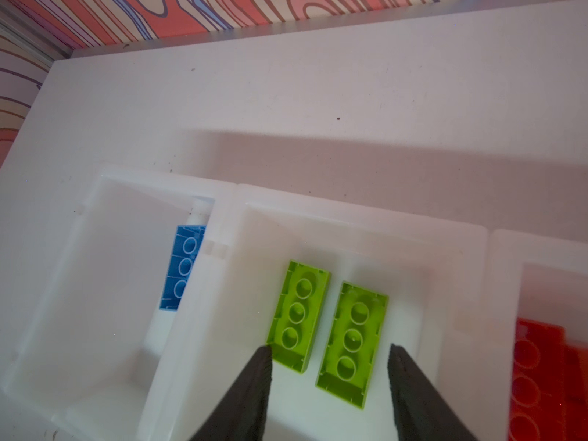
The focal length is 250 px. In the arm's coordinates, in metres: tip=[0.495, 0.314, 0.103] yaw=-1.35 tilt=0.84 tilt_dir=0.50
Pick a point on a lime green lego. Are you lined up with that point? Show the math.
Lime green lego: at (358, 319)
Spot straight below the gripper: (357, 339)
Offset right in the picture ≈ 0.000 m
Offset up in the picture ≈ 0.011 m
Picture right, in the arm's axes = (cos(yaw), sin(yaw)) = (cos(-1.35), sin(-1.35)) = (0.219, -0.976)
Picture up, in the arm's axes = (-sin(yaw), cos(yaw)) = (0.976, 0.219)
Move = offset right × picture right + offset up × picture up = 0.000 × (0.219, -0.976) + 0.011 × (0.976, 0.219) = (0.011, 0.002) m
Goal = tip + move = (0.495, 0.314) + (0.011, 0.002) = (0.506, 0.316) m
Length of the move = √(0.011² + 0.002²) = 0.011 m
Lined up (within 0.02 m)? 0.011 < 0.02, so yes
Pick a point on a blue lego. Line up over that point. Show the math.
Blue lego: at (189, 233)
Spot straight below the gripper: (357, 339)
Offset right in the picture ≈ -0.137 m
Offset up in the picture ≈ 0.074 m
Picture right, in the arm's axes = (cos(yaw), sin(yaw)) = (cos(-1.35), sin(-1.35)) = (0.219, -0.976)
Picture up, in the arm's axes = (-sin(yaw), cos(yaw)) = (0.976, 0.219)
Move = offset right × picture right + offset up × picture up = -0.137 × (0.219, -0.976) + 0.074 × (0.976, 0.219) = (0.042, 0.150) m
Goal = tip + move = (0.495, 0.314) + (0.042, 0.150) = (0.537, 0.464) m
Length of the move = √(0.042² + 0.150²) = 0.156 m
Lined up before moving (within 0.02 m)? 0.156 ≥ 0.02, so no
